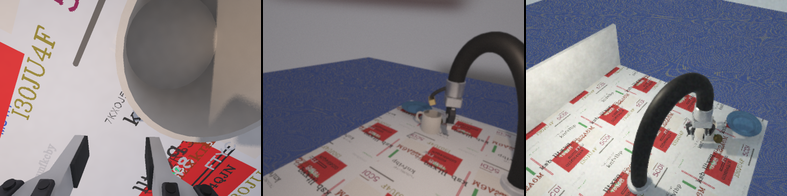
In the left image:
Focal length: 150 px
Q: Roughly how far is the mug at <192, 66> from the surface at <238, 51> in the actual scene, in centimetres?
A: 3.7
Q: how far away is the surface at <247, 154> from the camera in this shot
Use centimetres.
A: 17.6
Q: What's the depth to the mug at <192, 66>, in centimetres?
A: 13.4
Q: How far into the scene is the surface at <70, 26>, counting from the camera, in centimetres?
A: 12.5
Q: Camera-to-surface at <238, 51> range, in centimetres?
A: 10.2
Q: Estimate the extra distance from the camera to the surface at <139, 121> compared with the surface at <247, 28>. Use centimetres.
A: 6.6
